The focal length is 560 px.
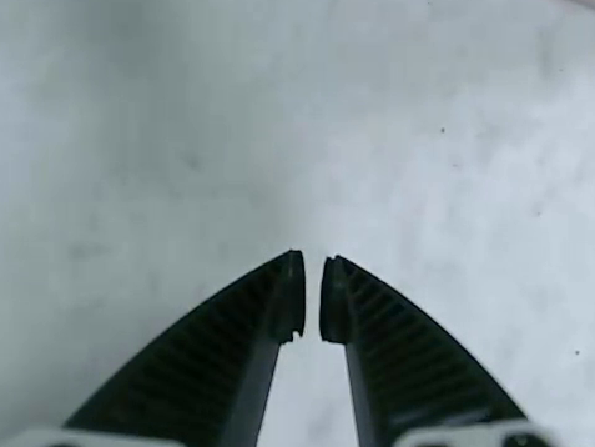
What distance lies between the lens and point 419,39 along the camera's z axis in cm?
18.3

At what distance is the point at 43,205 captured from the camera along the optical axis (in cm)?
18.7

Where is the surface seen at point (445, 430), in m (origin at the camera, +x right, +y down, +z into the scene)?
(0.021, 0.029, 0.080)

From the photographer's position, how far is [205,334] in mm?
107

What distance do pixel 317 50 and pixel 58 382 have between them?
13.2 cm

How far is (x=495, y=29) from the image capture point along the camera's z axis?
0.594 feet

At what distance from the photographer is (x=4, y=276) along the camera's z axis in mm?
185

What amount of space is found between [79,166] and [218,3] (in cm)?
7.2

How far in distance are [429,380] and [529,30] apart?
13.5cm

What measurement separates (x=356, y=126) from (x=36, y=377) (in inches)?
4.95

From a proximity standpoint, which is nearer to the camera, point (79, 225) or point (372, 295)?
point (372, 295)

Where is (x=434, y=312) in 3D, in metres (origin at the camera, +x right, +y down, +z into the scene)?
(0.042, 0.027, 0.173)

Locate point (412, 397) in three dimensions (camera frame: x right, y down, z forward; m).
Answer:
(0.018, 0.027, 0.089)

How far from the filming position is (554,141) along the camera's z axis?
0.175 metres

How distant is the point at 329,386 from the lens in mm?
172

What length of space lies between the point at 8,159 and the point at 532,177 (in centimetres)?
16.9

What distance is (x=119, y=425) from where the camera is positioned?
0.083 metres

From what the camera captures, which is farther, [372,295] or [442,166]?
[442,166]

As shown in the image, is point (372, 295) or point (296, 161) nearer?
point (372, 295)

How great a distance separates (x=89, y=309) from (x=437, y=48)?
0.455 ft

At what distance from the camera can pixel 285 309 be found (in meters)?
0.122
